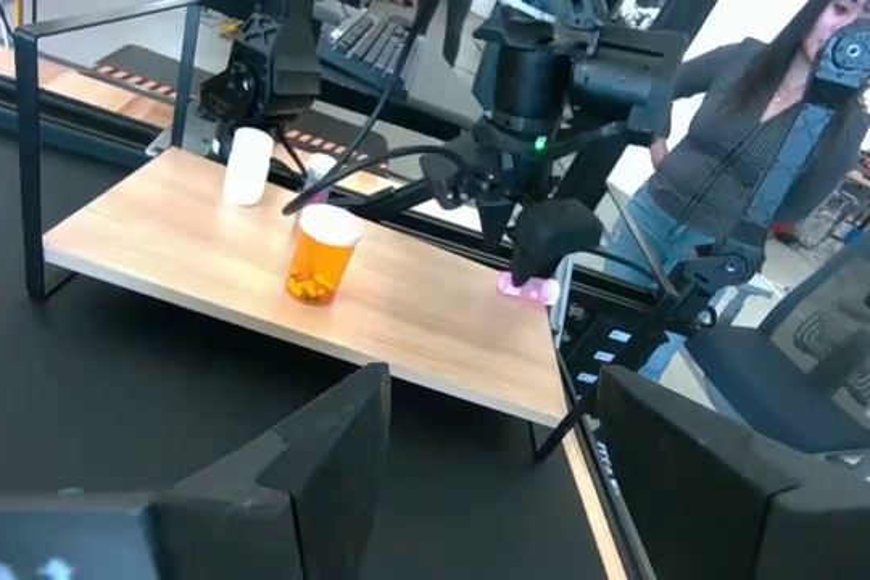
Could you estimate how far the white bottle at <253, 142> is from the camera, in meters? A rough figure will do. ~0.45 m
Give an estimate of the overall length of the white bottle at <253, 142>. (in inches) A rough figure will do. ~3 in
